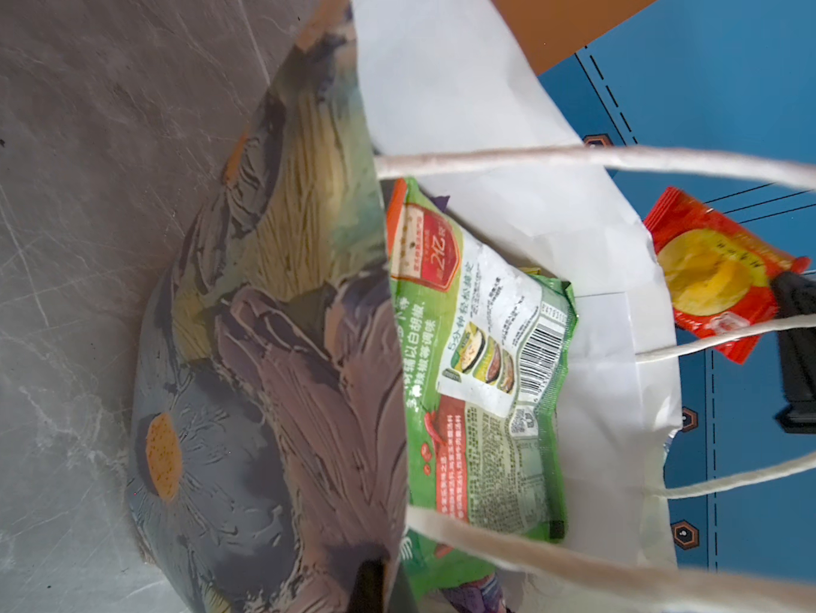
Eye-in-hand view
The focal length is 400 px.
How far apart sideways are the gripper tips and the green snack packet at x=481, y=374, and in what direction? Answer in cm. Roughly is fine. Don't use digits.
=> right: four centimetres
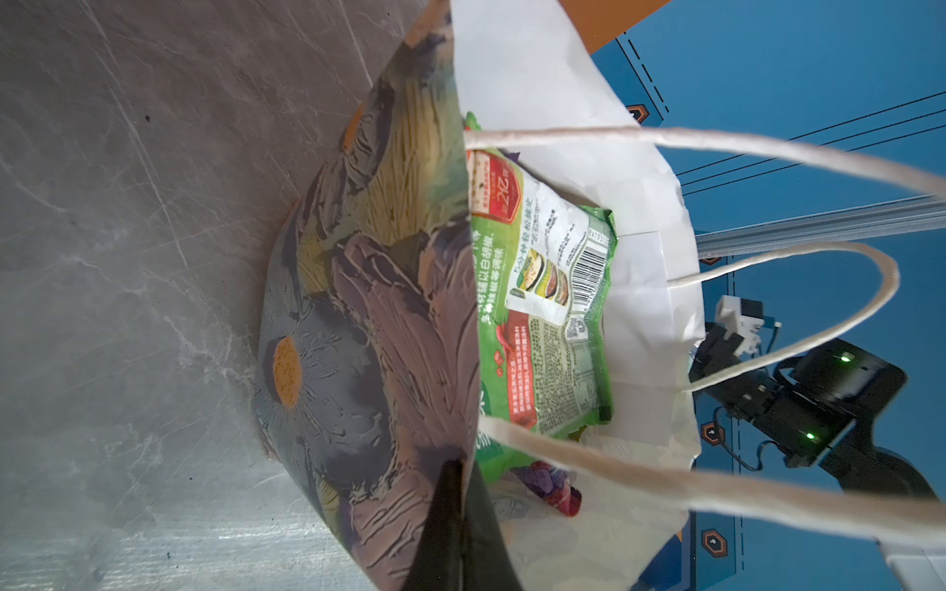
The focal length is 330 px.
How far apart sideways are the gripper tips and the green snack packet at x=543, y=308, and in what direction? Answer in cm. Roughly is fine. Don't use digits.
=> right: four centimetres
